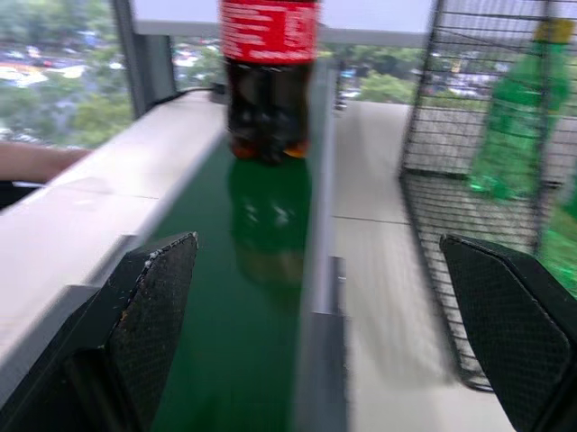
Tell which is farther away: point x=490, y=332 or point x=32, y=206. Point x=32, y=206
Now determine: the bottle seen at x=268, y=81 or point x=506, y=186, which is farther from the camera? Point x=506, y=186
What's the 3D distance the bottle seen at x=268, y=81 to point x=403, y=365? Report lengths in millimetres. 187 millimetres
